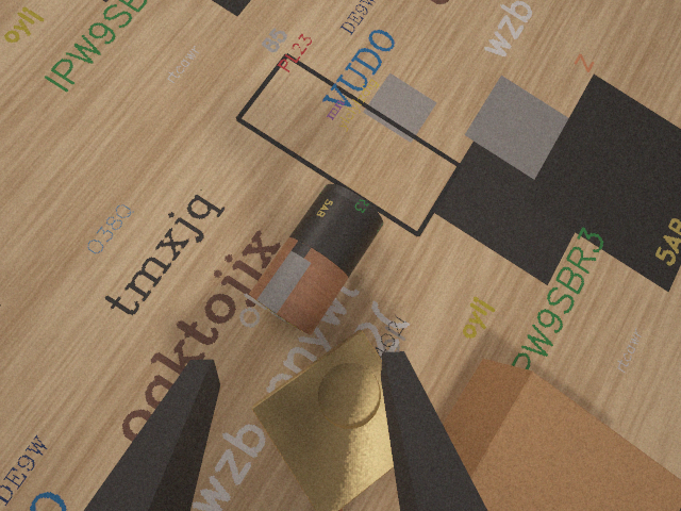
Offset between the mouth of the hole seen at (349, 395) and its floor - 4 millimeters
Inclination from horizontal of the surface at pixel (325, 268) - 20 deg
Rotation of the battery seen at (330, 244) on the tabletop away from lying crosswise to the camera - 57 deg
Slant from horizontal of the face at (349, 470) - 0 deg
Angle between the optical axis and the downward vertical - 10 deg
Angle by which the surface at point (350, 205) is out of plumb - 89 deg
